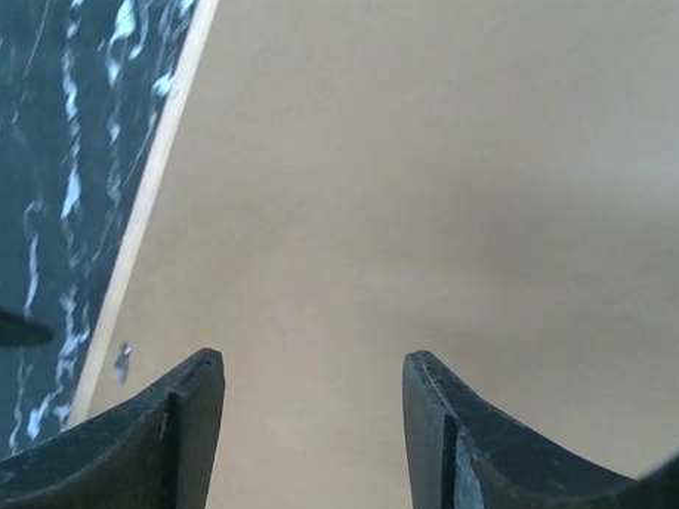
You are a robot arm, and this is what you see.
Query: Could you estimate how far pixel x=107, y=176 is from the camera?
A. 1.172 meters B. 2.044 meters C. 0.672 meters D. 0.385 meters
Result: D
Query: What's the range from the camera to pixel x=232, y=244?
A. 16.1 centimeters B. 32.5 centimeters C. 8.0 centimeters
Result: B
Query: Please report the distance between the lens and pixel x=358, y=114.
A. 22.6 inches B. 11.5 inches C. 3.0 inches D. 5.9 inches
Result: B
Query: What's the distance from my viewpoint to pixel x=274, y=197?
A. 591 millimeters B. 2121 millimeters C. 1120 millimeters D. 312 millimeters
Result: D
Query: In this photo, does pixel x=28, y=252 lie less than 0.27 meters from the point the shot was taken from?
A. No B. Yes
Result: A
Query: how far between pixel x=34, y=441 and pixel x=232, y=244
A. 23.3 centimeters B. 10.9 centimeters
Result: A
